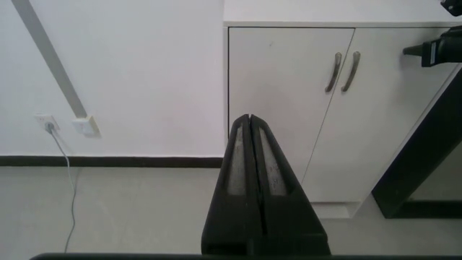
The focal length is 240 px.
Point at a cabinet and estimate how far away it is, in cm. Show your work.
Pixel: (289, 94)
Edges: (229, 105), (328, 105)
Apparent size = 328 - 229 = 99 px
Real size ~ 25.5 cm
Depth = focal length * real size / apparent size = 240 * 25.5 / 99 = 61.8 cm
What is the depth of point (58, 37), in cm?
77.6
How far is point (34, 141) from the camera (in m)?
1.094
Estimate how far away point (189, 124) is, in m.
1.028
